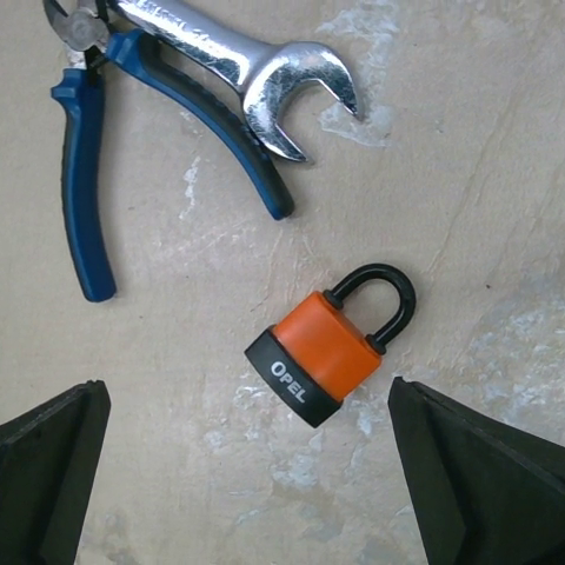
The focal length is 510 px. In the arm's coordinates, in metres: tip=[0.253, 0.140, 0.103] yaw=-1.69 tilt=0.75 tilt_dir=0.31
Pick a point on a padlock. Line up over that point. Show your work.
Padlock: pixel (314, 358)
Where the gripper would land: (312, 329)
Error right in the picture ~ 0.001 m
Error up in the picture ~ -0.012 m
Picture right, in the arm's axes = (cos(yaw), sin(yaw)) = (cos(-1.69), sin(-1.69)) = (-0.119, -0.993)
Picture up, in the arm's axes = (-sin(yaw), cos(yaw)) = (0.993, -0.119)
Move = error right * picture right + error up * picture up = 0.001 * (-0.119, -0.993) + (-0.012) * (0.993, -0.119) = (-0.012, 0.000) m
Target = tip + move = (0.253, 0.140) + (-0.012, 0.000) = (0.241, 0.140) m
Distance to move = sqrt((-0.012)**2 + 0.000**2) = 0.012 m
Lined up already (within 0.02 m)? 0.012 < 0.02, so yes
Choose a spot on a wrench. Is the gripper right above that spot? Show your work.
Wrench: pixel (266, 70)
Where the gripper would land: (312, 329)
Error right in the picture ~ -0.023 m
Error up in the picture ~ 0.108 m
Picture right, in the arm's axes = (cos(yaw), sin(yaw)) = (cos(-1.69), sin(-1.69)) = (-0.119, -0.993)
Picture up, in the arm's axes = (-sin(yaw), cos(yaw)) = (0.993, -0.119)
Move = error right * picture right + error up * picture up = -0.023 * (-0.119, -0.993) + 0.108 * (0.993, -0.119) = (0.110, 0.010) m
Target = tip + move = (0.253, 0.140) + (0.110, 0.010) = (0.363, 0.150) m
Distance to move = sqrt(0.110**2 + 0.010**2) = 0.110 m
Lined up (within 0.02 m)? 0.110 >= 0.02, so no
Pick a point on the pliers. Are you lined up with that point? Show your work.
Pliers: pixel (127, 47)
Where the gripper would land: (312, 329)
Error right in the picture ~ -0.081 m
Error up in the picture ~ 0.118 m
Picture right, in the arm's axes = (cos(yaw), sin(yaw)) = (cos(-1.69), sin(-1.69)) = (-0.119, -0.993)
Picture up, in the arm's axes = (-sin(yaw), cos(yaw)) = (0.993, -0.119)
Move = error right * picture right + error up * picture up = -0.081 * (-0.119, -0.993) + 0.118 * (0.993, -0.119) = (0.127, 0.066) m
Target = tip + move = (0.253, 0.140) + (0.127, 0.066) = (0.380, 0.206) m
Distance to move = sqrt(0.127**2 + 0.066**2) = 0.143 m
Lined up (within 0.02 m)? 0.143 >= 0.02, so no
